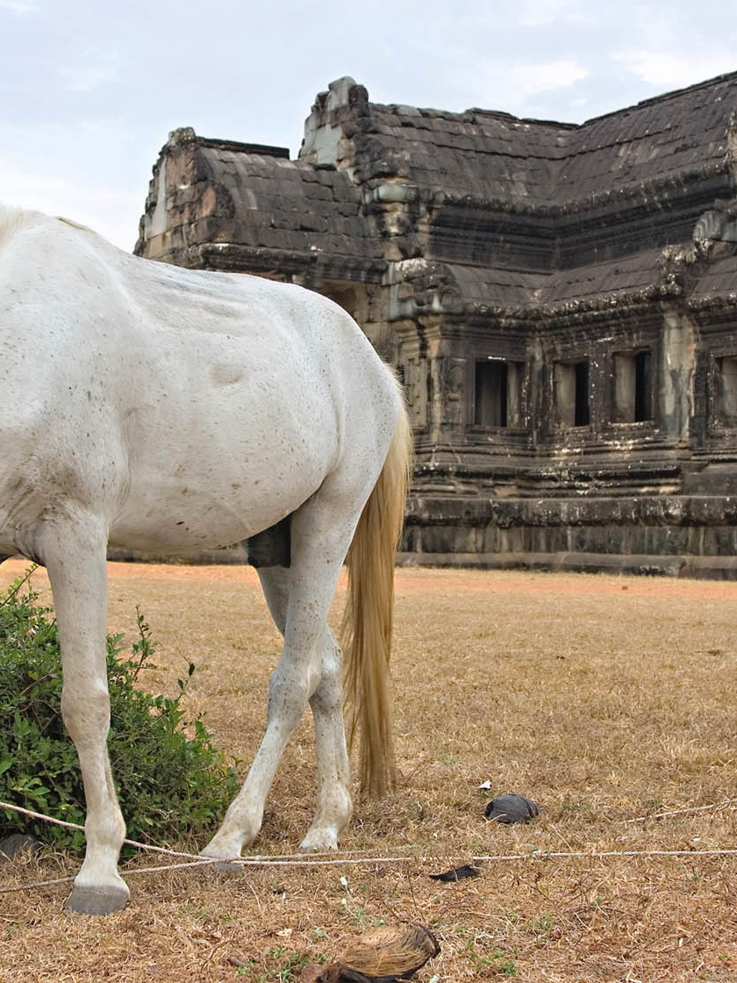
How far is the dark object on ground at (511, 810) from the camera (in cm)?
518.0
